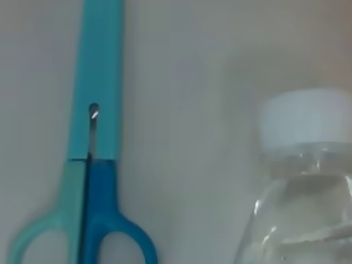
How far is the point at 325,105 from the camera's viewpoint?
0.768ft

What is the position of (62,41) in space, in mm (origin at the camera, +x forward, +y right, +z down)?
(278, -41, -33)

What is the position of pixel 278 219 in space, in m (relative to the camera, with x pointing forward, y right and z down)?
(0.236, 0.032, 0.028)

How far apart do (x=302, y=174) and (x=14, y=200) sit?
0.10m

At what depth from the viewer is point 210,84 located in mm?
270

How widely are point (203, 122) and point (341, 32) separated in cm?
5.9

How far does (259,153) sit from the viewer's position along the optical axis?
0.26 metres

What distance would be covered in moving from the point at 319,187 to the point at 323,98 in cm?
2.8

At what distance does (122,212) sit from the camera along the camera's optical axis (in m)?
0.26

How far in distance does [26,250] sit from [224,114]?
8.5 cm

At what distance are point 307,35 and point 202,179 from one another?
0.06 meters

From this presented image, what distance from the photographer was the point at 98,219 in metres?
0.26

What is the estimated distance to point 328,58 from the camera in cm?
26.9

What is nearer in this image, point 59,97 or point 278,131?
point 278,131

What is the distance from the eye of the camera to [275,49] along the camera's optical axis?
27.2 cm

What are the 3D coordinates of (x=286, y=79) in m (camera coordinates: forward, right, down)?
(0.269, 0.040, -0.019)

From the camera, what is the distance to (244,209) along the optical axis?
26.0 cm

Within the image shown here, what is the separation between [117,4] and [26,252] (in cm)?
9.5

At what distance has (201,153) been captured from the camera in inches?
10.45

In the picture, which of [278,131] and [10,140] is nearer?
[278,131]

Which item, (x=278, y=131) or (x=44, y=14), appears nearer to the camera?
(x=278, y=131)
